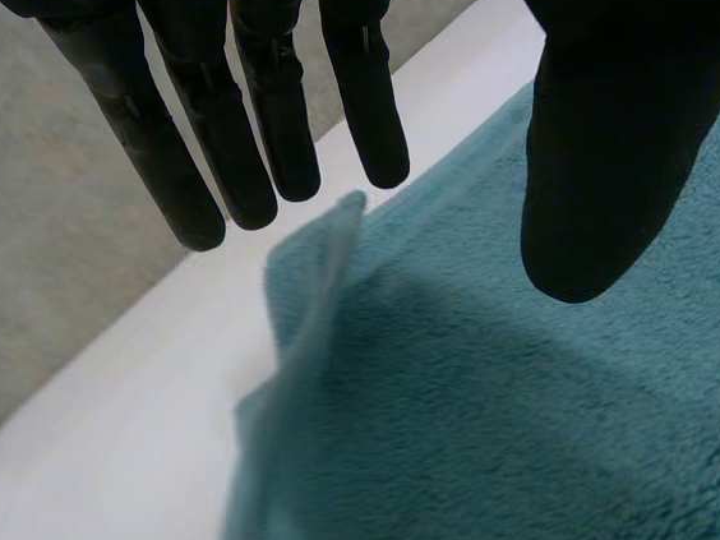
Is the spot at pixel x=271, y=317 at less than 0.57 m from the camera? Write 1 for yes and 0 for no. 1
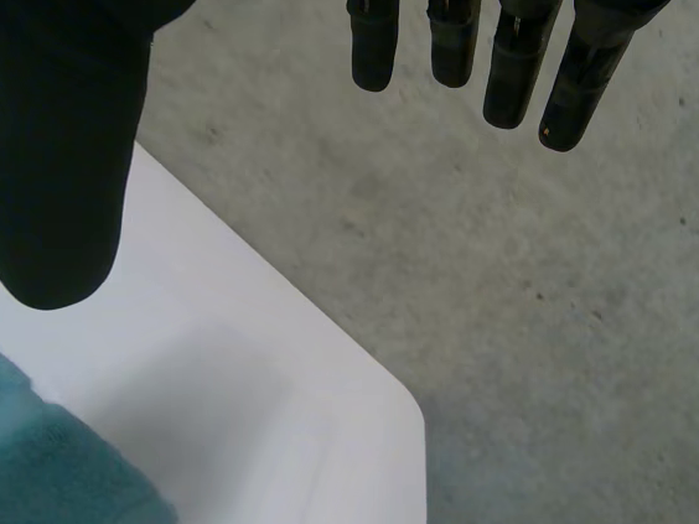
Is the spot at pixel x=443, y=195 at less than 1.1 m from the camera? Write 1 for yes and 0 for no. 1
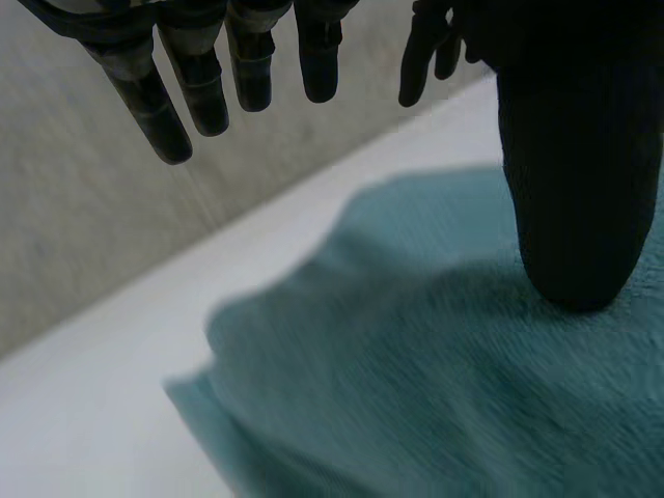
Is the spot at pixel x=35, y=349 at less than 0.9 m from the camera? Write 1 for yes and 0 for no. 1
